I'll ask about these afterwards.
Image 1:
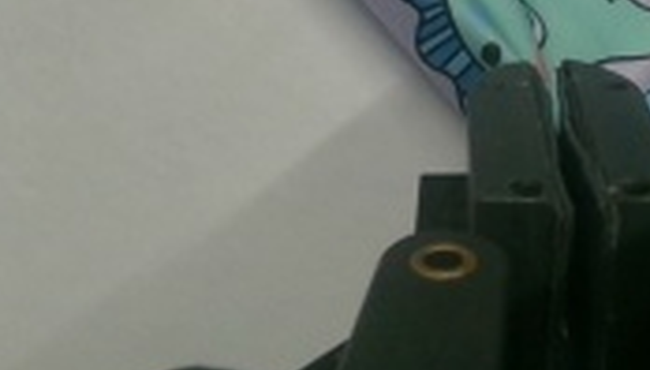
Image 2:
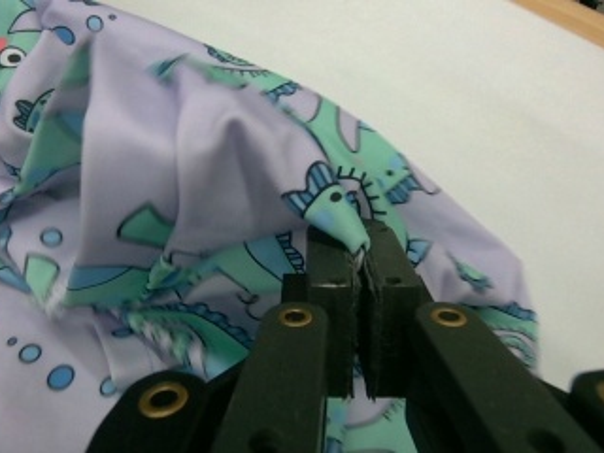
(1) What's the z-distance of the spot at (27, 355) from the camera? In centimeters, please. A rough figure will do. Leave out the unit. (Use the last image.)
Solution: 14
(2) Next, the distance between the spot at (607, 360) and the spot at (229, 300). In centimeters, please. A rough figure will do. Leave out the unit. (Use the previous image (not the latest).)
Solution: 5
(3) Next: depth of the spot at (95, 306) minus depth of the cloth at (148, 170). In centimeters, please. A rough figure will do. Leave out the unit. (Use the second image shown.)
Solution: 3
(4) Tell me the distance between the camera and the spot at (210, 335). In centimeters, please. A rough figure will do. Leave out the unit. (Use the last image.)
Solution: 13
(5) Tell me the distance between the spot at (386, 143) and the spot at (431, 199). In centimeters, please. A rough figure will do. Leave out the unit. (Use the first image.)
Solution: 2
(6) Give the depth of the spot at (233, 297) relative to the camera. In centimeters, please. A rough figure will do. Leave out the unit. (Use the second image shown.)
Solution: 13
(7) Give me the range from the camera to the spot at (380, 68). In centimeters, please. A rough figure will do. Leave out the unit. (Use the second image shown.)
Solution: 24
